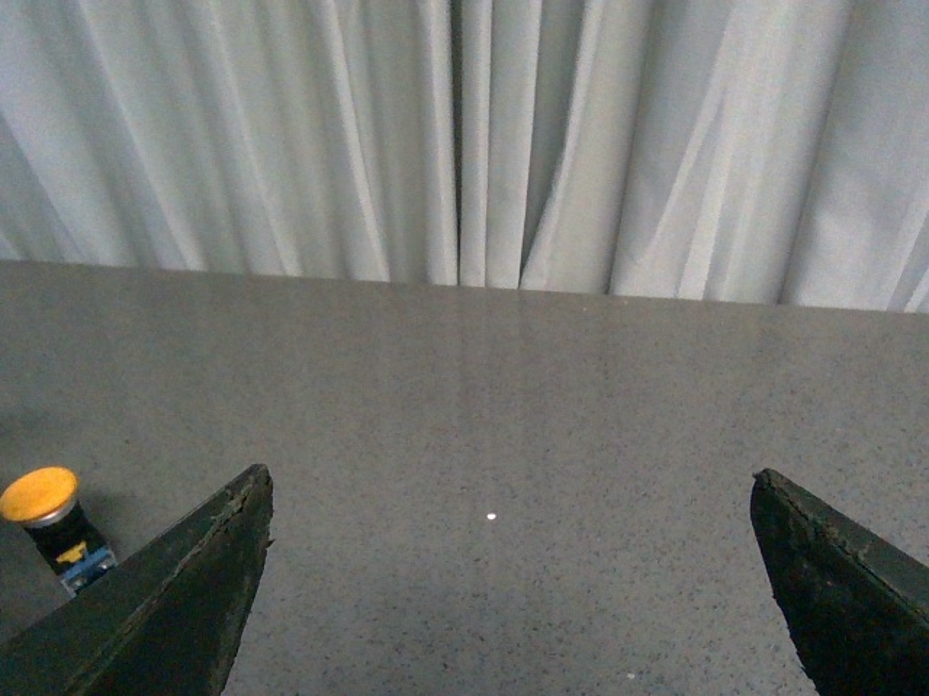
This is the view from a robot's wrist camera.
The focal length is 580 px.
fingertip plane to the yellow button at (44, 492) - 16.7 cm
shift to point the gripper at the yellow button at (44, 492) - left by 24.9 cm, then down by 16.3 cm
